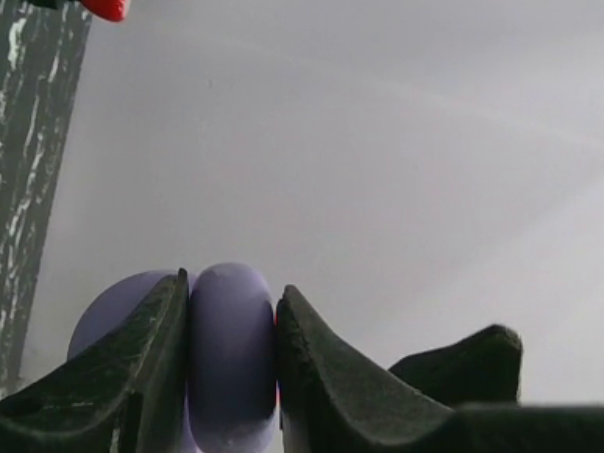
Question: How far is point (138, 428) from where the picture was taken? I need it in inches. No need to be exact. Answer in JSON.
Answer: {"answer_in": 3}

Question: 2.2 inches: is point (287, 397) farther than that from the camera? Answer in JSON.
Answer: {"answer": true}

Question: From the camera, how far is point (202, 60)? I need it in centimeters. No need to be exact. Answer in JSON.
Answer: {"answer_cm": 75}

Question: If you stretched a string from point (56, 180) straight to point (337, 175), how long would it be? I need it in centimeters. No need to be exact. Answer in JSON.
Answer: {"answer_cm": 35}

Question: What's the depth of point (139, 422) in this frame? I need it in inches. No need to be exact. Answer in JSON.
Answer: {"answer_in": 3}

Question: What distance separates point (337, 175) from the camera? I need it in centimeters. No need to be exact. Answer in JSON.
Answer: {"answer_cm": 79}

